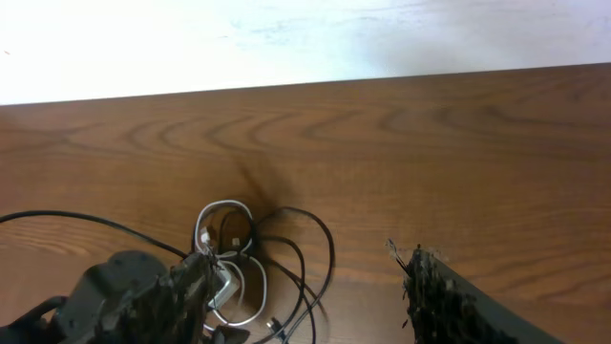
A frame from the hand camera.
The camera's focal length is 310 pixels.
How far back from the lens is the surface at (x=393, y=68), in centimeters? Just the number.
53.4

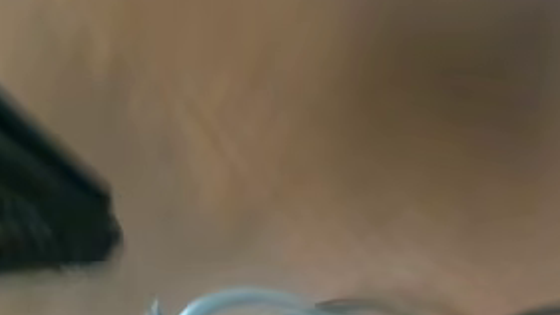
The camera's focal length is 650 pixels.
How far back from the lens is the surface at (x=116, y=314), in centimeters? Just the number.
41.8

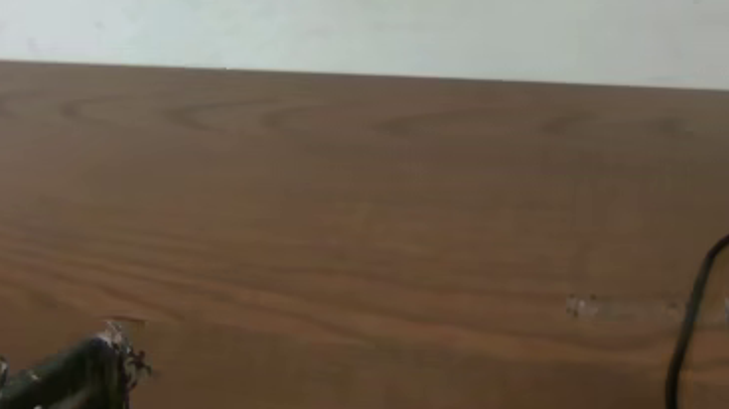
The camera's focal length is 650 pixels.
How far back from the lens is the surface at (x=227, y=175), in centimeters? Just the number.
49.7

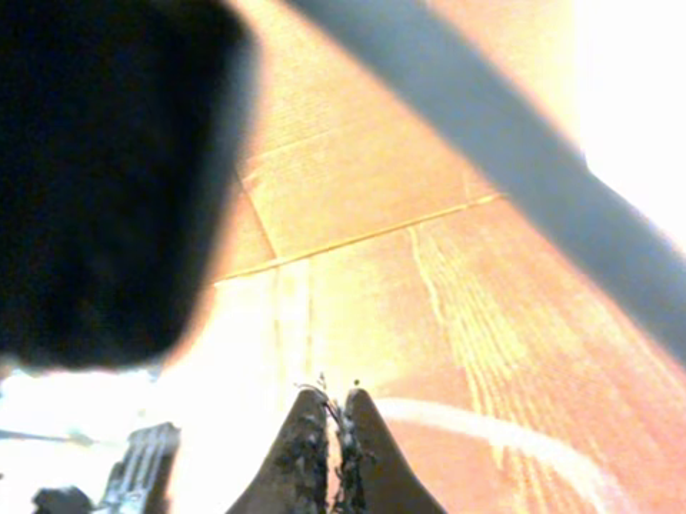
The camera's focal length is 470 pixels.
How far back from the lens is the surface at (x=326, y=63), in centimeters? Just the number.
75.4

